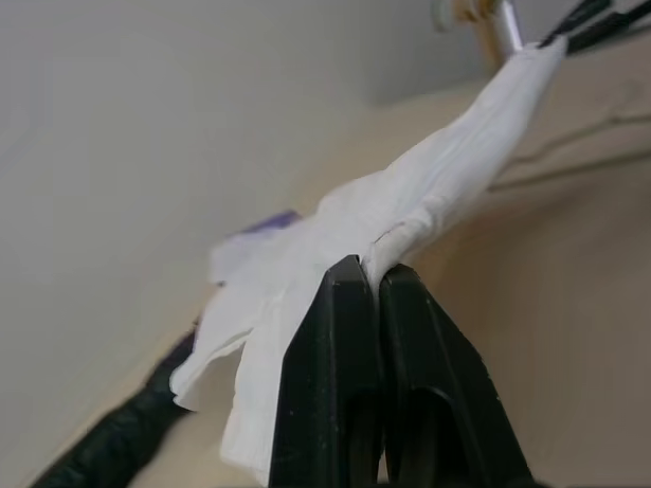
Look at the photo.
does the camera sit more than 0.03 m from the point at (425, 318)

yes

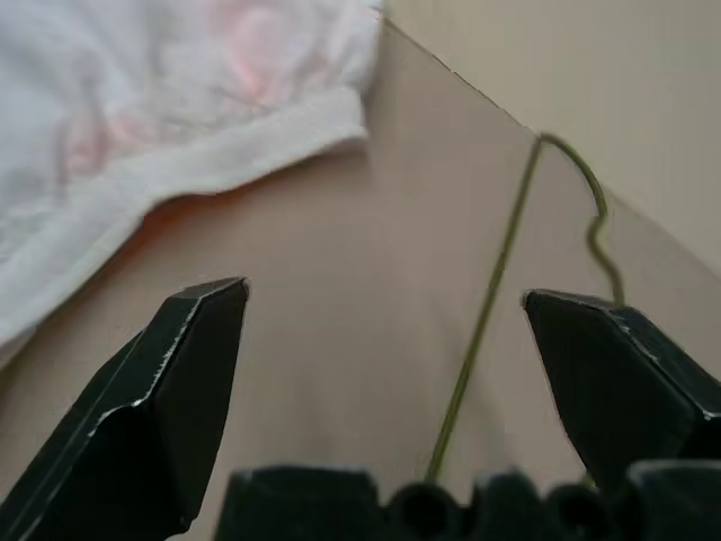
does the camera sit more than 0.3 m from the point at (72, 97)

no

